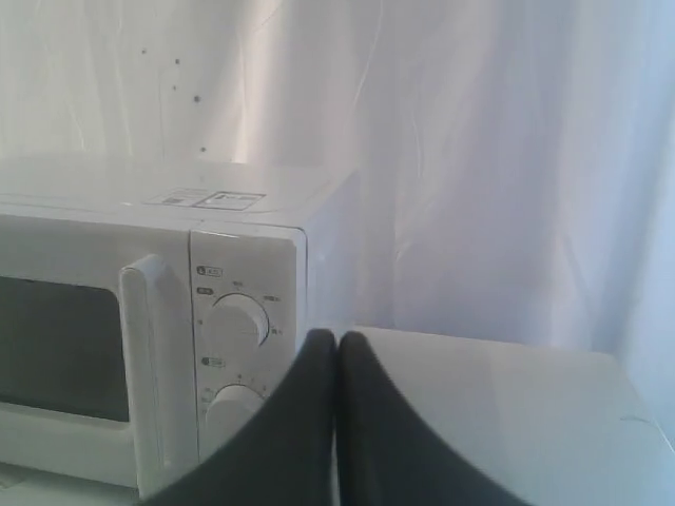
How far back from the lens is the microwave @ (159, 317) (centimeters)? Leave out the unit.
38.3
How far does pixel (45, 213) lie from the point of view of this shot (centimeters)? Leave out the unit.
41.4
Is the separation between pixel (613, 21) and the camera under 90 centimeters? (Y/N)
Y
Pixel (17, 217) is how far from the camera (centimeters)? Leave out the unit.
40.8
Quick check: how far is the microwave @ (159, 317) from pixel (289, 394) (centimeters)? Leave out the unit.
32.3
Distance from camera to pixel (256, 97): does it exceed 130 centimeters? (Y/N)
N
